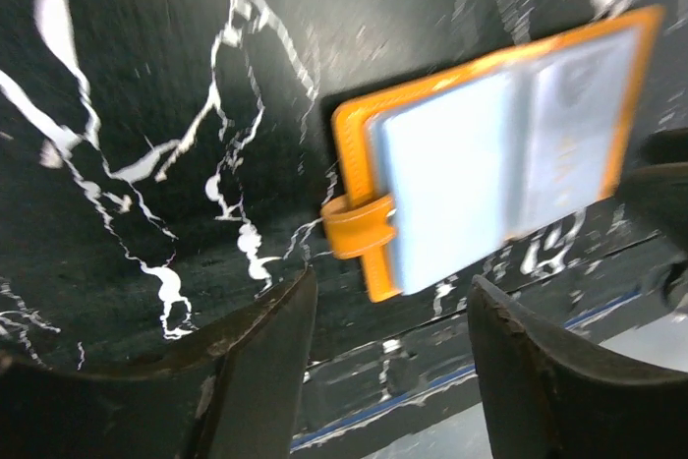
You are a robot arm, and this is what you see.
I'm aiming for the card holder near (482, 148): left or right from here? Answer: Right, that's it.
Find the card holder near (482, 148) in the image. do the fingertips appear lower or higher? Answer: The fingertips are lower in the image.
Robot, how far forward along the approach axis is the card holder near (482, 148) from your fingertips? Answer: 60 mm from the fingertips.
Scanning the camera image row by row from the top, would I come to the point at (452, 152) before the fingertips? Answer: Yes.
